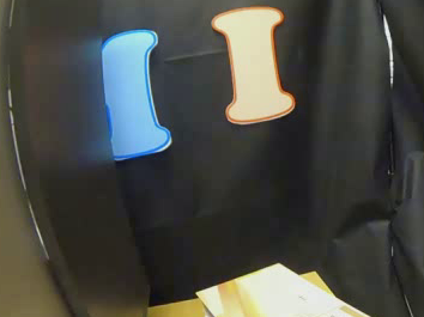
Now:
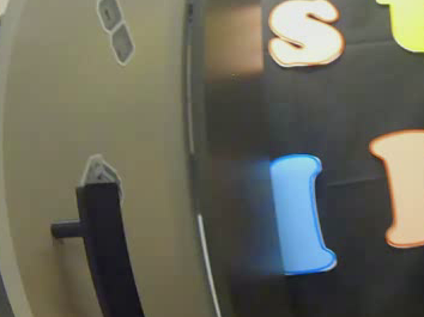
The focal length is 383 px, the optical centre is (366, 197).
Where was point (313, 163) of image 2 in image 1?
[149, 37]
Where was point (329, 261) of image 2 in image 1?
[163, 140]
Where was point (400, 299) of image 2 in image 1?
[242, 184]
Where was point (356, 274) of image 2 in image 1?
[194, 158]
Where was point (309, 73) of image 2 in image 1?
out of view
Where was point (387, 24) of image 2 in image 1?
out of view
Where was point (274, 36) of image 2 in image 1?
out of view
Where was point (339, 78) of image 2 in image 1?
out of view
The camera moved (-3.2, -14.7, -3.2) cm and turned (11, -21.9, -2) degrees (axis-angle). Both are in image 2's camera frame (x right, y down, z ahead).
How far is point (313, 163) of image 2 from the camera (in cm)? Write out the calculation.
Same point in image 1: (149, 37)
Lens distortion: too large to triangulate
Estimated depth ≈ 81.7 cm
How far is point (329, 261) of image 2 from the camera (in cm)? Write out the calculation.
Same point in image 1: (163, 140)
Lens distortion: too large to triangulate
Estimated depth ≈ 81.6 cm
